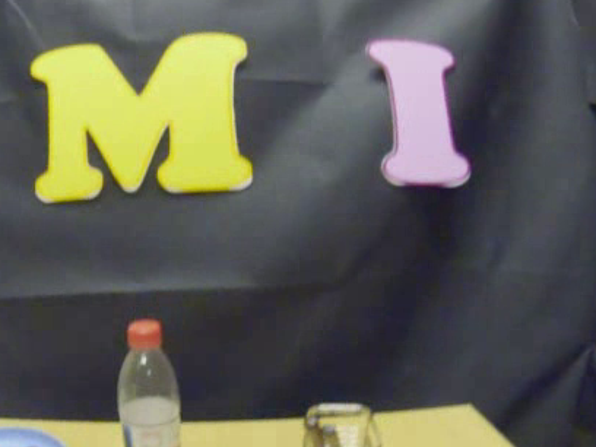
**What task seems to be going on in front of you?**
No task is clearly underway; the view just shows a few items on a table in front of a backdrop.

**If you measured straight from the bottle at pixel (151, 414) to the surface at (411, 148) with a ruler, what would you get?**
63.3 cm

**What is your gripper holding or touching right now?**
Nothing that can be seen; no gripper is clearly in view

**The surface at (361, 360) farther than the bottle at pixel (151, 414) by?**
39.6 cm

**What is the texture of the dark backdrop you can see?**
Creased and wrinkled

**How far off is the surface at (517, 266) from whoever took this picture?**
82.9 cm

